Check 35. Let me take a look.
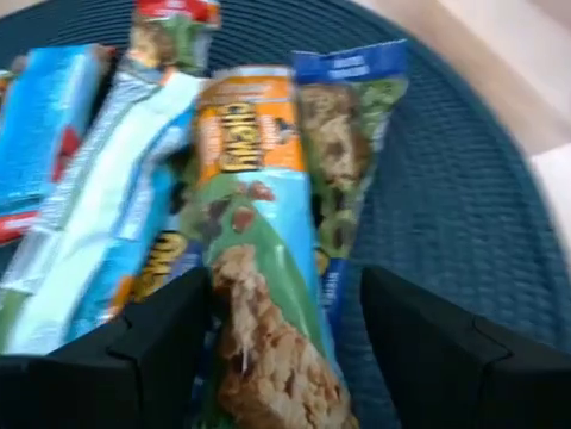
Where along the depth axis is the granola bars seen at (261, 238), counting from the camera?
9.8 cm
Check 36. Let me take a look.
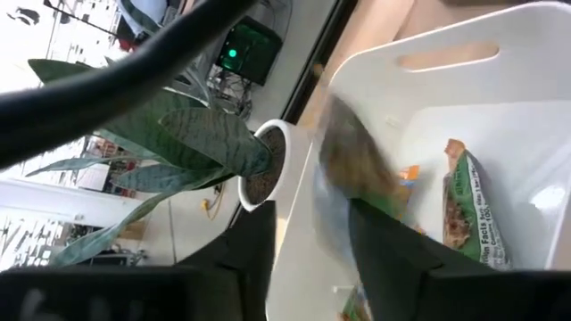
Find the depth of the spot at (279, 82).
264.3 cm
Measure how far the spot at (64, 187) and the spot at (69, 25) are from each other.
238.1 cm
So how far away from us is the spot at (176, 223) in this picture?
419.6 cm
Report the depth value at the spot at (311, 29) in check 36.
237.7 cm
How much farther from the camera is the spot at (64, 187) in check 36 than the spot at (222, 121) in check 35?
411.2 cm
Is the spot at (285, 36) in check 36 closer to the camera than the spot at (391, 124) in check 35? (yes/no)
no
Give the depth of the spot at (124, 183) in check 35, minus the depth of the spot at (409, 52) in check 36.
-5.0 cm
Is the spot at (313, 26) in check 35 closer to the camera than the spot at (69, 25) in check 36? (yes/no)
yes
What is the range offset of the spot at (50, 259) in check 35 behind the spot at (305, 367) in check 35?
2.5 cm
